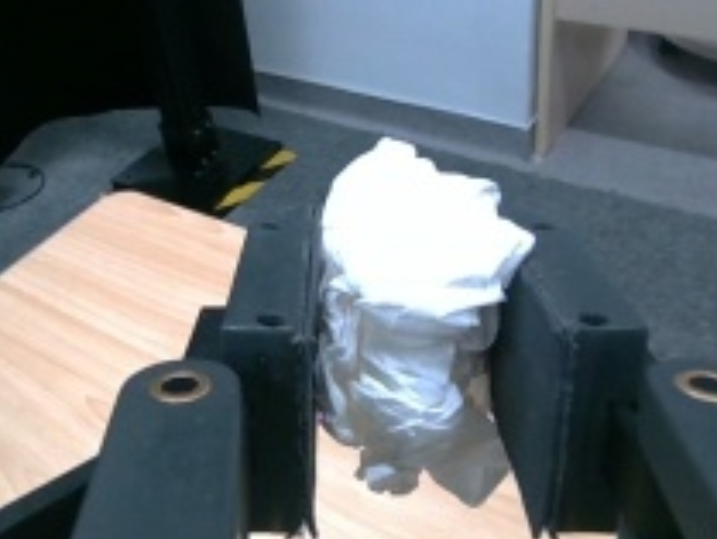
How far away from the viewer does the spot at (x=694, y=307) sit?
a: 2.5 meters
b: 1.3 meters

b: 1.3 meters

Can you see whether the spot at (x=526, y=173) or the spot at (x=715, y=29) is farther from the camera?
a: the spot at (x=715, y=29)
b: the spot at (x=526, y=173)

b: the spot at (x=526, y=173)

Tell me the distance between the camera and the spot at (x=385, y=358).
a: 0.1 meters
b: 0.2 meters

a: 0.1 meters

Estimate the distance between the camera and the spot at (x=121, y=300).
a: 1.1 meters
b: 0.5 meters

b: 0.5 meters

